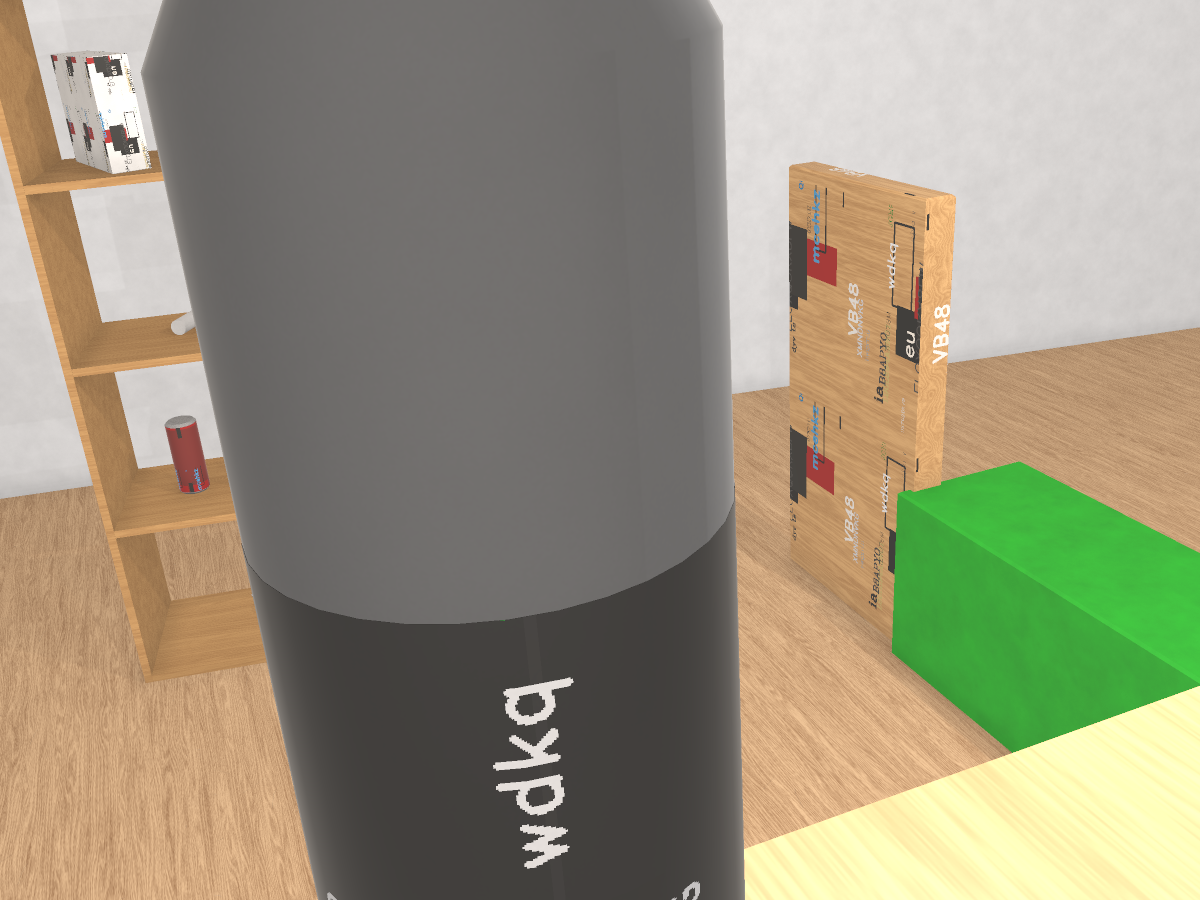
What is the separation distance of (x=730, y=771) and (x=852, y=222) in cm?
174.5

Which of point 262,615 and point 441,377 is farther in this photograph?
point 262,615

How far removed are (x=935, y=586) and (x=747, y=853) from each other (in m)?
1.563

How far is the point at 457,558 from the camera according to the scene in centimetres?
16.5

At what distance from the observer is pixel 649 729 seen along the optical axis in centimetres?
18.7

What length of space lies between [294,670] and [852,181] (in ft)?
5.827

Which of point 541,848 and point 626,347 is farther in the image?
point 541,848

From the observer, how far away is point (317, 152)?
144 mm

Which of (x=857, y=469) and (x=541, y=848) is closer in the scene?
(x=541, y=848)

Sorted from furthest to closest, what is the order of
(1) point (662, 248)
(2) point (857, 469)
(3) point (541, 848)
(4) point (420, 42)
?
(2) point (857, 469)
(3) point (541, 848)
(1) point (662, 248)
(4) point (420, 42)

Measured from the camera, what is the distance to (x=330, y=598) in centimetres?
17.4

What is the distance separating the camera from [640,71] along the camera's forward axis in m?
0.151

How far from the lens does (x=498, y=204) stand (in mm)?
147

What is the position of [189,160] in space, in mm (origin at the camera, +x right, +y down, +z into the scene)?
(-55, -39, 156)

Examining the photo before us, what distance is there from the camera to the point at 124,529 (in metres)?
1.951

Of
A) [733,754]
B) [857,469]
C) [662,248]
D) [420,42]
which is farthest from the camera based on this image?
[857,469]

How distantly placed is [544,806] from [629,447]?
0.199 ft

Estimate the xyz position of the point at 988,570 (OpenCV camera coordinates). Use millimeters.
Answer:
(566, 176, 1685)

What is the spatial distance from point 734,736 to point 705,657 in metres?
0.028

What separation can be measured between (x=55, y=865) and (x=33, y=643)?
2.246 feet

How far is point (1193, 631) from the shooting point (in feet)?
4.744

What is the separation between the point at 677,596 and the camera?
18.3cm

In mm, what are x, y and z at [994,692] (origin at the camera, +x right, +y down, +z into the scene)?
(591, 363, 1733)
